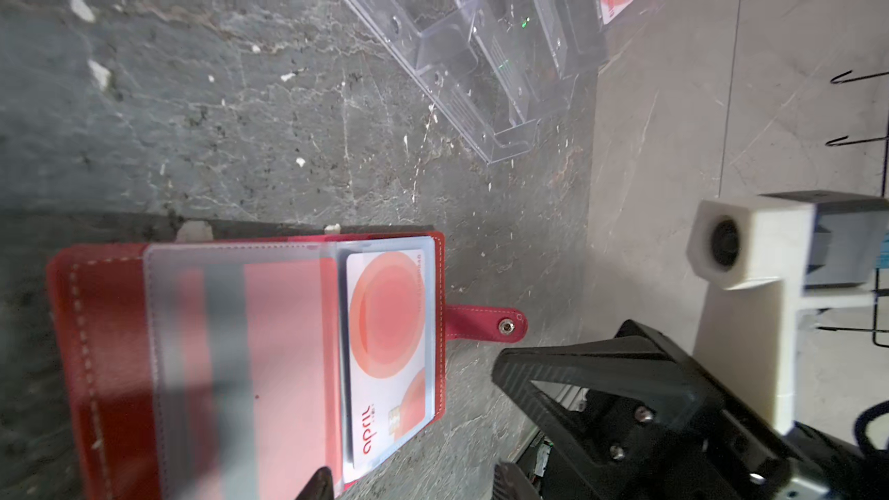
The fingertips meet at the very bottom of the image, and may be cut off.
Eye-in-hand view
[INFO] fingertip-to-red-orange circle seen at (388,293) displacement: Left 1.1 cm, up 1.9 cm, forward 7.7 cm.
